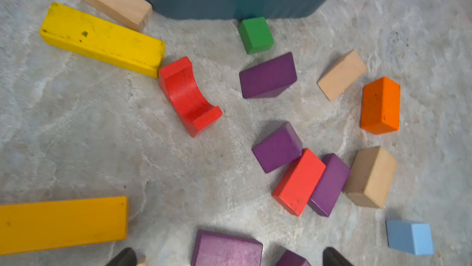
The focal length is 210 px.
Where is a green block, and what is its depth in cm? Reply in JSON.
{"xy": [254, 29], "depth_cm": 22.3}
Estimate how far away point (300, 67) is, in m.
0.253
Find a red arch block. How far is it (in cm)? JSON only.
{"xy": [198, 114], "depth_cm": 17.9}
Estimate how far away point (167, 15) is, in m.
0.203
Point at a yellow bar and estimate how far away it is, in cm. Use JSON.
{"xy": [52, 225], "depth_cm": 14.2}
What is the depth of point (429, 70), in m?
0.335
